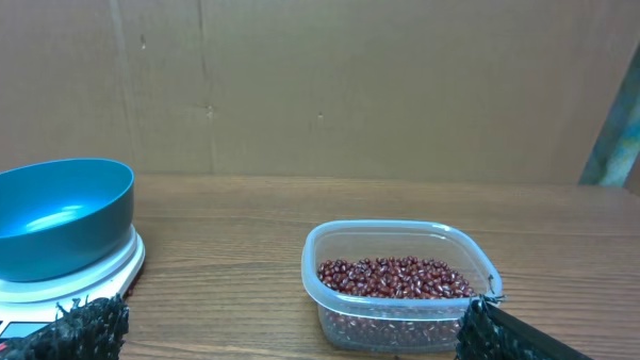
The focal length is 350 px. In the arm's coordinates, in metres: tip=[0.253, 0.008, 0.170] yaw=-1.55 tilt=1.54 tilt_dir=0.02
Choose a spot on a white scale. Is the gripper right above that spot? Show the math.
White scale: pixel (6, 309)
Spot straight below the gripper: below the picture
Offset right in the picture: about -0.258 m
Offset up in the picture: about 0.155 m
Picture right, in the arm's axes = (cos(yaw), sin(yaw)) = (cos(-1.55), sin(-1.55)) = (0.021, -1.000)
Picture up, in the arm's axes = (-sin(yaw), cos(yaw)) = (1.000, 0.021)
Move = offset right * picture right + offset up * picture up = -0.258 * (0.021, -1.000) + 0.155 * (1.000, 0.021) = (0.150, 0.261) m
Goal = tip + move = (0.253, 0.008) + (0.150, 0.261) = (0.403, 0.269) m
Distance to move = sqrt(0.150^2 + 0.261^2) = 0.301 m
Lined up (within 0.02 m)? 0.301 >= 0.02, so no
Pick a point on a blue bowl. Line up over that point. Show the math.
Blue bowl: pixel (47, 212)
Spot straight below the gripper: below the picture
Offset right in the picture: about -0.293 m
Offset up in the picture: about 0.278 m
Picture right, in the arm's axes = (cos(yaw), sin(yaw)) = (cos(-1.55), sin(-1.55)) = (0.021, -1.000)
Picture up, in the arm's axes = (-sin(yaw), cos(yaw)) = (1.000, 0.021)
Move = offset right * picture right + offset up * picture up = -0.293 * (0.021, -1.000) + 0.278 * (1.000, 0.021) = (0.272, 0.299) m
Goal = tip + move = (0.253, 0.008) + (0.272, 0.299) = (0.525, 0.307) m
Distance to move = sqrt(0.272^2 + 0.299^2) = 0.404 m
Lined up before moving (within 0.02 m)? 0.404 >= 0.02, so no
